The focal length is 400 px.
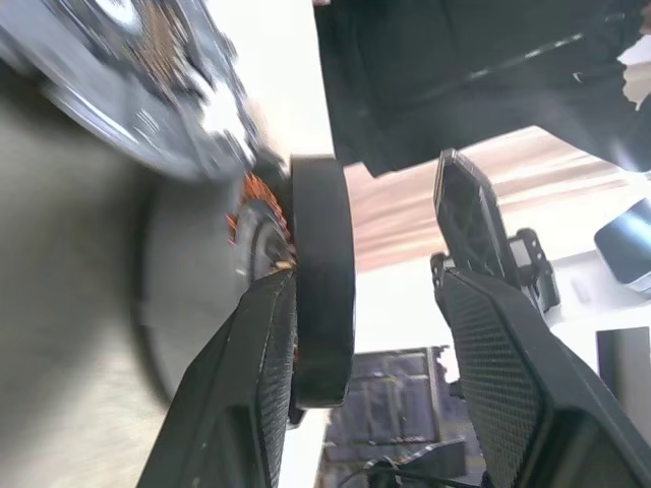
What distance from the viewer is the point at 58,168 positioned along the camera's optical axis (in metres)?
0.087

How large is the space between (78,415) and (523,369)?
9.0 centimetres

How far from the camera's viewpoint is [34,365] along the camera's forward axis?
7.9 centimetres

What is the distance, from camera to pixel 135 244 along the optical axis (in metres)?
0.107

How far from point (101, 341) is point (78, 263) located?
19 millimetres

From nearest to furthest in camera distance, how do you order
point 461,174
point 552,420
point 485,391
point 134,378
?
point 552,420 < point 485,391 < point 134,378 < point 461,174

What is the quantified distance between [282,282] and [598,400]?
68 millimetres

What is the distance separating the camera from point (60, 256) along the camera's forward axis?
0.286 feet

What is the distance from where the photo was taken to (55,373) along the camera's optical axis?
3.30 inches

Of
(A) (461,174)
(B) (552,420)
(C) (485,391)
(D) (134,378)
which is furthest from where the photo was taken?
(A) (461,174)

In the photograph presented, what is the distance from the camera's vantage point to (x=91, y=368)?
0.301ft

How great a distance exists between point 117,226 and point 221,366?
53 mm

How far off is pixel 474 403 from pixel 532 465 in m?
0.023

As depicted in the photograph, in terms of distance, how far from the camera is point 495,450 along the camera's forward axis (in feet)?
0.244

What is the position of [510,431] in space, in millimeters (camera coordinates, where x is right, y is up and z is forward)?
(32, -32, 68)

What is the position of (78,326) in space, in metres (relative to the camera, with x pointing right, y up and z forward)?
(-0.055, -0.018, 0.090)

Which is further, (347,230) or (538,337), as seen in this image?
(347,230)

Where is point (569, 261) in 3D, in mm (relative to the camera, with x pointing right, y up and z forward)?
(148, -9, 242)

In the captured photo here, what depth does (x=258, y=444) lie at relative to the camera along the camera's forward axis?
65mm

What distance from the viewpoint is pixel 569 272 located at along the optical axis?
0.235 metres

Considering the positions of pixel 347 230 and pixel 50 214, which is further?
pixel 347 230

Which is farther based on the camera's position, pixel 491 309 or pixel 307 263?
pixel 307 263

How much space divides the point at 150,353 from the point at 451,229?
15.1 cm
